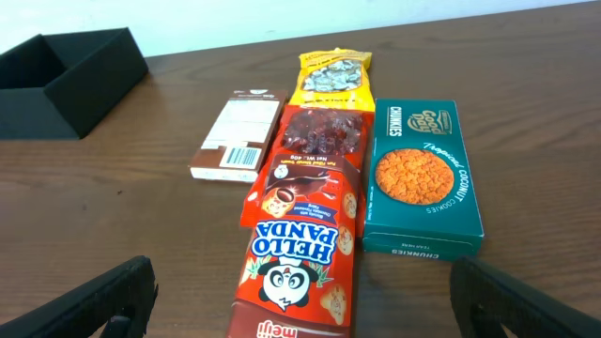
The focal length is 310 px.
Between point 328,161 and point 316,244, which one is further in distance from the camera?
point 328,161

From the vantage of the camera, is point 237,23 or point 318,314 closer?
point 318,314

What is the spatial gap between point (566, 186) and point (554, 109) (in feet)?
0.394

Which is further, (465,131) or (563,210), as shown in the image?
(465,131)

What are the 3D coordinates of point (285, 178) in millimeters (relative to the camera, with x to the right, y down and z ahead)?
(-9, 9, 238)

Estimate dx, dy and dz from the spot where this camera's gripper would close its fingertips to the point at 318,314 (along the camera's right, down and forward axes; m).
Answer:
(0.013, 0.051, 0.083)

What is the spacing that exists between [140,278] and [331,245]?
0.134 m

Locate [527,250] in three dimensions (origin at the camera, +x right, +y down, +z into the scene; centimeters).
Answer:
(17.6, 6.3, 23.1)

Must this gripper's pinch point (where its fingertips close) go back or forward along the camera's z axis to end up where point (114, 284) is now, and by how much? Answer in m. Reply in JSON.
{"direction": "back", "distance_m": 0.018}

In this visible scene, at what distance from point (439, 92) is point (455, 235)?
0.242 meters

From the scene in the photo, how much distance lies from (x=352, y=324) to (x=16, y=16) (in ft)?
2.682

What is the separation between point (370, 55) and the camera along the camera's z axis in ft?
1.462

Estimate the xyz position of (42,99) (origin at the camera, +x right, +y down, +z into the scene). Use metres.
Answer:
(-0.317, -0.085, 0.375)

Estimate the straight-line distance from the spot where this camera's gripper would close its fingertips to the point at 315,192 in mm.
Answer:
134

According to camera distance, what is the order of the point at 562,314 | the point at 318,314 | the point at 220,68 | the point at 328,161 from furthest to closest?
the point at 220,68, the point at 328,161, the point at 318,314, the point at 562,314

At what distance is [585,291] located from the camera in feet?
0.677

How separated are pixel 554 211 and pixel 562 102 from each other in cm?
16.9

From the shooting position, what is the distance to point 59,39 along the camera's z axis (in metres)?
0.529

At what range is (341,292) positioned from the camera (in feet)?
0.619

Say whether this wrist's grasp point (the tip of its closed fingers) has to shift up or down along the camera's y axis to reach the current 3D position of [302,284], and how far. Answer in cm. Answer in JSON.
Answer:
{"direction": "down", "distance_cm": 3.7}

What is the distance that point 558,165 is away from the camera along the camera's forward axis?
0.283 metres

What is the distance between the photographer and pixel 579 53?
409 mm

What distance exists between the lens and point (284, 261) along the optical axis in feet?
0.651

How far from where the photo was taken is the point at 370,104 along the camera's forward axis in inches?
13.89

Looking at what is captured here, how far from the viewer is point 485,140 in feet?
1.044

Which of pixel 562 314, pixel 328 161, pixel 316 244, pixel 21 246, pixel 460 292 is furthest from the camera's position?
pixel 21 246

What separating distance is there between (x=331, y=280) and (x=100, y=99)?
43.8 centimetres
